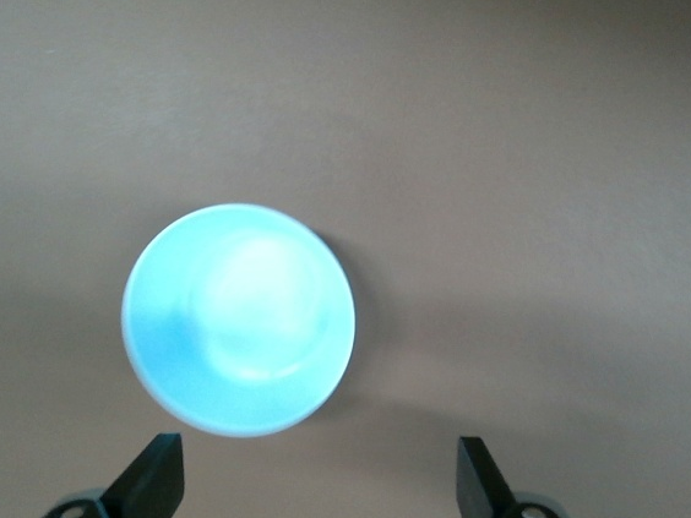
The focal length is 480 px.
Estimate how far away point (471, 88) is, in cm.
27.1
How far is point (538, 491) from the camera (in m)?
0.296
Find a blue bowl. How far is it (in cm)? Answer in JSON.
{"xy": [239, 315], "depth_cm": 28.1}
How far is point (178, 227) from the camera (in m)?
0.245
